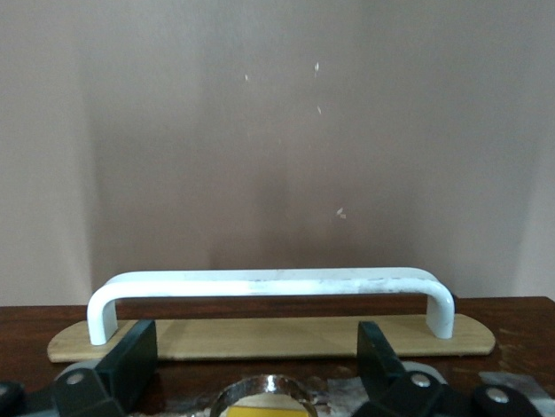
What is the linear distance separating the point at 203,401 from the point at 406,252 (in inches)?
9.21

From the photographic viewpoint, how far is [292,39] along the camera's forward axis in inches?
10.38

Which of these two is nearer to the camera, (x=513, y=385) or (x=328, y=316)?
(x=513, y=385)

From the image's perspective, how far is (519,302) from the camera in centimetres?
21.3

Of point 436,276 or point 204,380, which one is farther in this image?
point 436,276

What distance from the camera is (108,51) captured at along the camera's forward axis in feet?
0.87

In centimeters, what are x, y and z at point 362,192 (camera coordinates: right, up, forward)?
(7.4, 1.4, 30.0)

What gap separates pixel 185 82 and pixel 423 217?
234mm

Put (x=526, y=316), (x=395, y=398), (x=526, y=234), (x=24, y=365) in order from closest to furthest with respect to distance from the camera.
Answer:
(x=395, y=398), (x=24, y=365), (x=526, y=316), (x=526, y=234)

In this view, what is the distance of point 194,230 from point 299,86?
0.15 metres

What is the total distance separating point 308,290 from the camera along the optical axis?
6.31 inches

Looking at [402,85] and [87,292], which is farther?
[87,292]

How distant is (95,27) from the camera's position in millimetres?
260

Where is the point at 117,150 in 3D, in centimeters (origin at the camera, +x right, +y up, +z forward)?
(-13.4, 4.9, 28.7)

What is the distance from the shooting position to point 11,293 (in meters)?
0.33

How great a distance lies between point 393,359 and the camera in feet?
0.39

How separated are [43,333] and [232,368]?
0.377 feet

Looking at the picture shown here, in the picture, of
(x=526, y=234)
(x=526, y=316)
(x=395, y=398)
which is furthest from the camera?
(x=526, y=234)

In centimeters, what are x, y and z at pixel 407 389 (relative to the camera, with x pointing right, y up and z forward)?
(3.9, -5.4, 10.1)

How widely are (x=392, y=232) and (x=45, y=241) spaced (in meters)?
0.32

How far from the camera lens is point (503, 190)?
300mm

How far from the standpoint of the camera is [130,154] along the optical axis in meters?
0.29

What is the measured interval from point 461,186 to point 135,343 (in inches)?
11.14
